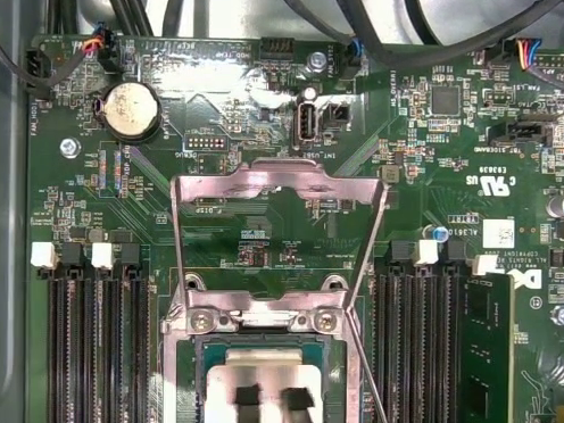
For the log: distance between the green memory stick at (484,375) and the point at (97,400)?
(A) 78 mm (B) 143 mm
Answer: B
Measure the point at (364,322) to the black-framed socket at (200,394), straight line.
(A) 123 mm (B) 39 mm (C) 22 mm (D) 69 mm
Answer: D
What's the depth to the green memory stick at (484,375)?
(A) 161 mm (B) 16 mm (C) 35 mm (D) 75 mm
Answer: A
